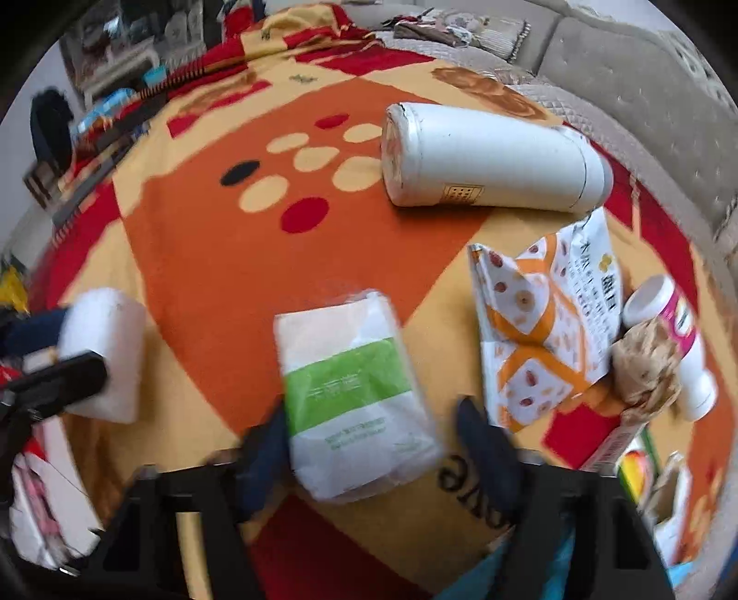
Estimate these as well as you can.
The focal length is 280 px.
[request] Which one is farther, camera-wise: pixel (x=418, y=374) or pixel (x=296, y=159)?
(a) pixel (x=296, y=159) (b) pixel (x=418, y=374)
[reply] a
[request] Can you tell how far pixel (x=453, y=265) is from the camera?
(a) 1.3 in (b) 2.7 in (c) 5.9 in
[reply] c
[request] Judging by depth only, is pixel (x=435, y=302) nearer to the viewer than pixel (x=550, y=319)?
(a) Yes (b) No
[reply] b
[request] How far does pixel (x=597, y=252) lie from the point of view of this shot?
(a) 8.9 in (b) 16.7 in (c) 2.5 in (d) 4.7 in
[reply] d
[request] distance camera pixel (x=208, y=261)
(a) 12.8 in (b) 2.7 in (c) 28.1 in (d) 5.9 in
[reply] d
